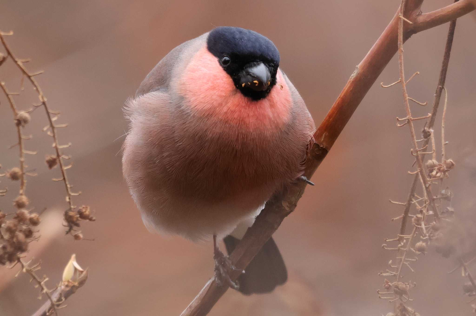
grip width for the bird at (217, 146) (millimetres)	72
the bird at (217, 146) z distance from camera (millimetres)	247
